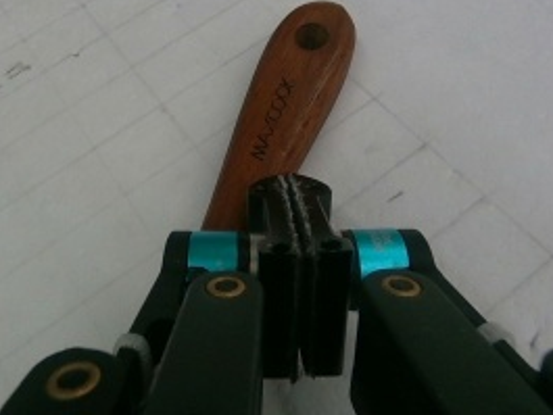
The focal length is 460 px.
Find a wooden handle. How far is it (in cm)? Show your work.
Position in the image: (297, 80)
Edge pixels: (243, 105), (315, 134)
Span in pixels = √((315 - 243)² + (134 - 105)²) = 78 px
Real span ≈ 1.9 cm
Depth = focal length · real span / span in pixels = 460 · 1.9 / 78 = 11.2 cm
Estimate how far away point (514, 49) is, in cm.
12.6
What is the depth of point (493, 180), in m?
0.110
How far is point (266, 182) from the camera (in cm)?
9.3
